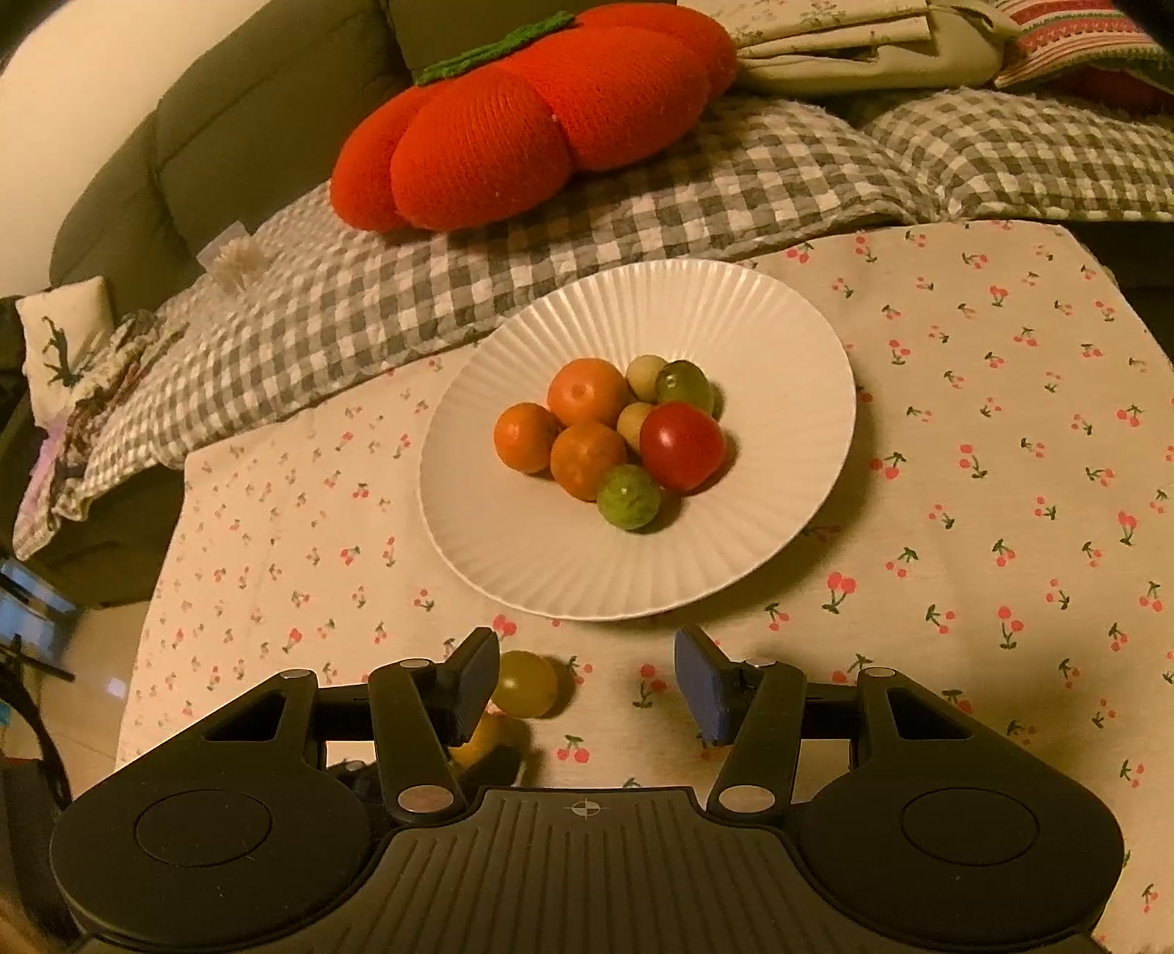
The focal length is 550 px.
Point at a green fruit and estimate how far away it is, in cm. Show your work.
Pixel: (629, 494)
Edges: (615, 525), (643, 469)
Apparent size = sqrt((643 - 615)^2 + (525 - 469)^2) = 63 px
Actual size: about 2.6 cm
Distance = focal length * actual size / apparent size = 550 * 2.6 / 63 = 22.7 cm
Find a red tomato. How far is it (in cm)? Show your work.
Pixel: (682, 442)
Edges: (648, 413), (711, 476)
Apparent size = sqrt((711 - 648)^2 + (476 - 413)^2) = 89 px
Actual size: about 3.9 cm
Distance = focal length * actual size / apparent size = 550 * 3.9 / 89 = 24.1 cm
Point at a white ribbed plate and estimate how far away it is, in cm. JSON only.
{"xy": [540, 551], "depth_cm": 24.3}
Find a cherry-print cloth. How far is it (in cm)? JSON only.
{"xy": [988, 548], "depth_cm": 18.9}
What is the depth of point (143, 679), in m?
0.342
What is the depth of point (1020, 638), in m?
0.165
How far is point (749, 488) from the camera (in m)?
0.226
